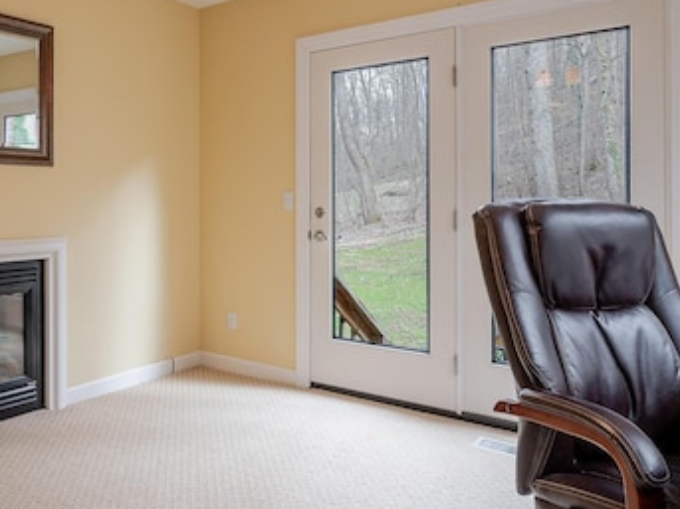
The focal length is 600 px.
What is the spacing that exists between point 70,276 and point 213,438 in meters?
1.25

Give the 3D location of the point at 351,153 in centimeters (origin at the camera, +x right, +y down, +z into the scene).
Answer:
(6, -61, 355)

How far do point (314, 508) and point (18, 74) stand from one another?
100 inches

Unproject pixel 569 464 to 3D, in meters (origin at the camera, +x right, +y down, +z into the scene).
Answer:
(0.54, 0.50, 1.58)

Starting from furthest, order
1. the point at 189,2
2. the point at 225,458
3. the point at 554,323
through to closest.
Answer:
the point at 189,2
the point at 225,458
the point at 554,323

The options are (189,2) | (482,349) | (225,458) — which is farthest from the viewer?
(189,2)

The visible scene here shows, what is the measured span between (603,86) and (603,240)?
1.34 metres

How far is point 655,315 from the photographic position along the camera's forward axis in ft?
6.11

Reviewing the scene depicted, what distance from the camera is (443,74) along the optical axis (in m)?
3.20

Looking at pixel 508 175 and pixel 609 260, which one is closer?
pixel 609 260

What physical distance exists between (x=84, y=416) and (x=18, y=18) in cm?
216

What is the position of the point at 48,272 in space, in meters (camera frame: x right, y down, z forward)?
(-1.62, 0.10, 3.18)

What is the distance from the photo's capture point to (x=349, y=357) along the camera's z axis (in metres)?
3.67

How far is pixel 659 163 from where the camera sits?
2746 millimetres

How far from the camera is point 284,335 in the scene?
3.88 meters

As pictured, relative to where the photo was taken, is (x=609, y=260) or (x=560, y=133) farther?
(x=560, y=133)

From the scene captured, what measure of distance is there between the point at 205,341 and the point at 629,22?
3.15 meters

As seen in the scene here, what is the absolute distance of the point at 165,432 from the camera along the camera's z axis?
9.86ft

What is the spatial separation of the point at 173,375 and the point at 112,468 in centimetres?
140

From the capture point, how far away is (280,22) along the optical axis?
3.68 meters

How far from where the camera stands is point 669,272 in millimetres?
1926

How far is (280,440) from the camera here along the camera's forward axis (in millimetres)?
2980

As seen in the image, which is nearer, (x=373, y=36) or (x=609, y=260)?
(x=609, y=260)
